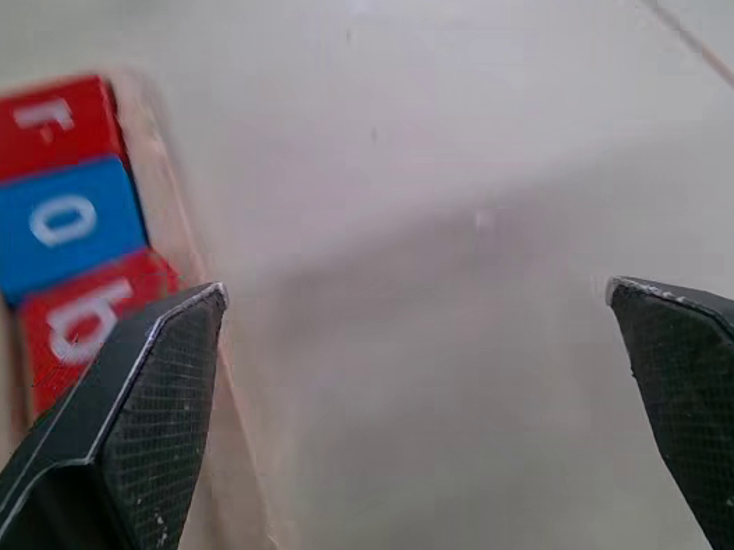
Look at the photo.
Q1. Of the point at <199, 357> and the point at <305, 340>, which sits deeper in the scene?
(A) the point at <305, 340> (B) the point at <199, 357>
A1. (A)

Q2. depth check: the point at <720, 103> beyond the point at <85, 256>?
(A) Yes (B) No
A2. (A)

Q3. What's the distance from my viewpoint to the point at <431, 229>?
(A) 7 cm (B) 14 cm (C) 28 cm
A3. (B)

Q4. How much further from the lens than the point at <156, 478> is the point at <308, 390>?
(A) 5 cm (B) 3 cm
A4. (A)

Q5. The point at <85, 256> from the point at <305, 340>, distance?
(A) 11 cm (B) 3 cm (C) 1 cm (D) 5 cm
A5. (D)

